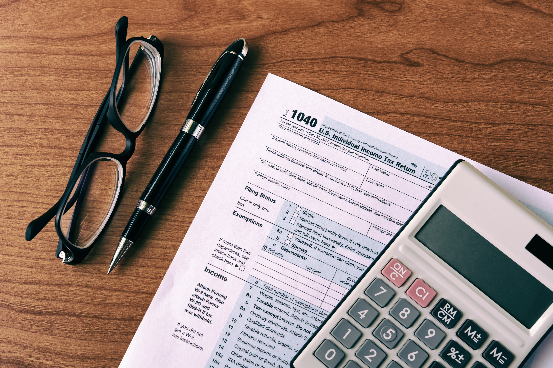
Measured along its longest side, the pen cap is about 2 in.
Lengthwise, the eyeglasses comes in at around 5 in.
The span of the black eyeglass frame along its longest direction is 5 in.
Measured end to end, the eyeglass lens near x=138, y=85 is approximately 2 in.
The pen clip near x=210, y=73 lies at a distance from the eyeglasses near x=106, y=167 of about 3 in.
